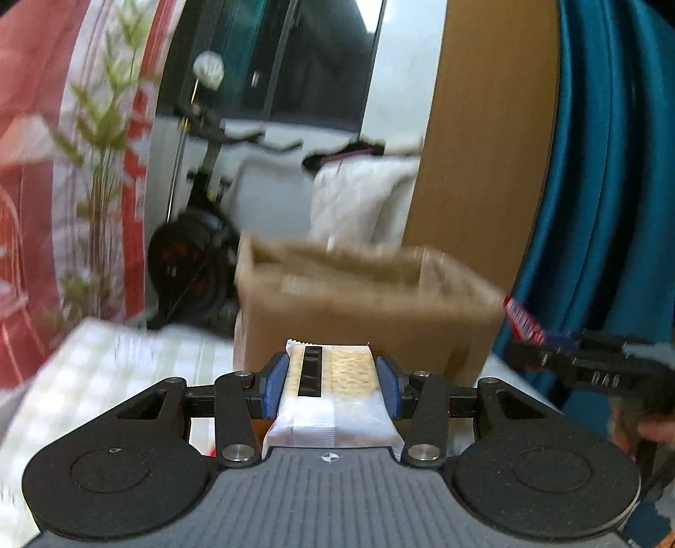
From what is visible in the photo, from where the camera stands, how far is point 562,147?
0.69 m

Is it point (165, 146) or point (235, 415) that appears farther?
point (165, 146)

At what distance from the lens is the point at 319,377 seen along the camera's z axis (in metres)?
0.11

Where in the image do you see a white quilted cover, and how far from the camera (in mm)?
(359, 202), 888 mm

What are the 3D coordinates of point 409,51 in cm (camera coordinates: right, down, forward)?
(36.2, -114.2, 119.8)

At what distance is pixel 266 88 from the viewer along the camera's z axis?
137.5 cm

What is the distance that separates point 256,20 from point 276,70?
421 millimetres

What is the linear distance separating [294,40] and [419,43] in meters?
0.66

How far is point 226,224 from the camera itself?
116.8cm

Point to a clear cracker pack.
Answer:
[331,392]

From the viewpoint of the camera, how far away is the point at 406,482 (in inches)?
2.04

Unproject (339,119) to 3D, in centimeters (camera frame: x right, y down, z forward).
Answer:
(1.7, -79.7, 137.8)

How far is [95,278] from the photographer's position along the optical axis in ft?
2.57

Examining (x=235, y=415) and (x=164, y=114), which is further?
(x=164, y=114)

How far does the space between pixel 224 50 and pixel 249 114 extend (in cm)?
48.3

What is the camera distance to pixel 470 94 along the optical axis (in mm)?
688

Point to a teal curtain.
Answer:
(612,169)

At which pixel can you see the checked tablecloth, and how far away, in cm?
(110, 358), 40.6 cm

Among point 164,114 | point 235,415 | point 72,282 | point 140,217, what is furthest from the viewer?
point 164,114

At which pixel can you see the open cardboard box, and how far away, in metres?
(371,312), 0.273 metres

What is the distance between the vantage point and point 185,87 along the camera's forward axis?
1.31m

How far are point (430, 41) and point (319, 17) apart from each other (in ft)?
1.98

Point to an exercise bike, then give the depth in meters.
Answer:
(198, 253), 1.173 meters
